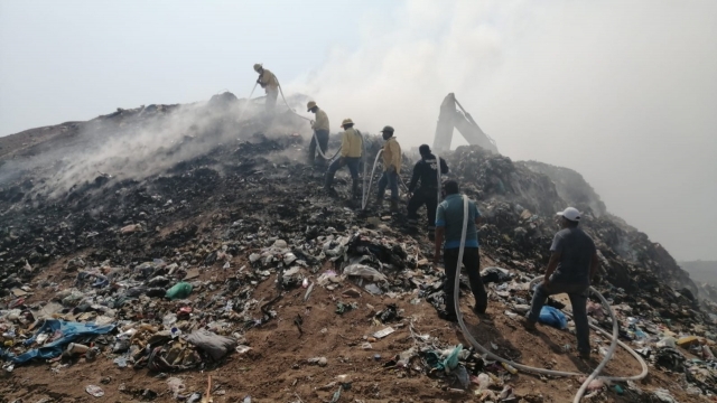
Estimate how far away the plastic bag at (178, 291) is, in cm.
541.0
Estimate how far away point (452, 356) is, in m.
3.295
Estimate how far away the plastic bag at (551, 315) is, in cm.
450.4
